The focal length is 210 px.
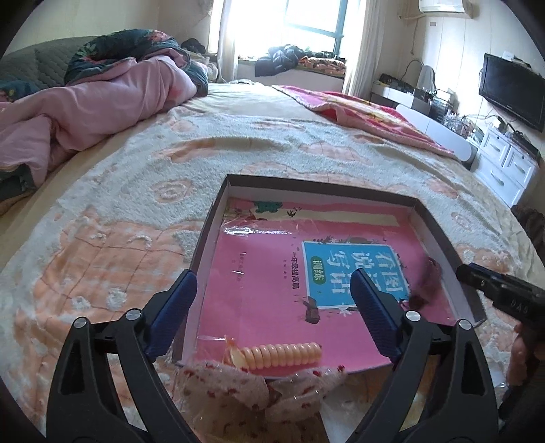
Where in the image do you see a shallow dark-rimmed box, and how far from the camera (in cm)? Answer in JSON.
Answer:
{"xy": [208, 235], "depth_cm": 19.2}

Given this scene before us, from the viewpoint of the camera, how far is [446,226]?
11.70 inches

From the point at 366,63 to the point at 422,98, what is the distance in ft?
2.833

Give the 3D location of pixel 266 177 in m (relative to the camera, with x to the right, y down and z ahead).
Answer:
(-0.006, -0.051, 0.267)

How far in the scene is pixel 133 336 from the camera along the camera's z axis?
5.3 cm

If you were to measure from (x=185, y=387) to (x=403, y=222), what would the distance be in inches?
13.37

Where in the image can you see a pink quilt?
(85, 112)

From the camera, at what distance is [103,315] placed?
0.131 metres

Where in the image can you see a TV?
(511,92)

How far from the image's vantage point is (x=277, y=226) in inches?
9.78

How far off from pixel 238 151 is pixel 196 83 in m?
0.745

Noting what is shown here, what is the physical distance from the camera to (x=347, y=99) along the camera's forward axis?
52.65 inches

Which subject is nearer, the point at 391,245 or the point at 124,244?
the point at 124,244

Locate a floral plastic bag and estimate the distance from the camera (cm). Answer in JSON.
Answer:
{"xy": [238, 385], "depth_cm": 7.3}

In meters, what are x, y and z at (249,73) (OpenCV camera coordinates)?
(-0.276, -1.769, 2.135)

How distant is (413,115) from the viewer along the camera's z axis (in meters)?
1.603

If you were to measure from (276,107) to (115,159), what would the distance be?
0.615 m

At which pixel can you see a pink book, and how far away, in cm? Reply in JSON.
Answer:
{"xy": [266, 300], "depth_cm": 17.4}

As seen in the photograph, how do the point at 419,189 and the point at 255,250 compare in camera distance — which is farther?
the point at 419,189

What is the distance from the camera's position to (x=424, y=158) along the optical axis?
56.3 centimetres

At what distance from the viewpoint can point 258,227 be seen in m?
0.244

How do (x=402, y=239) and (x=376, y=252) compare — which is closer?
(x=376, y=252)

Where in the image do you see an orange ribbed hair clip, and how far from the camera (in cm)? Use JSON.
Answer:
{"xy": [279, 354], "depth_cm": 12.4}
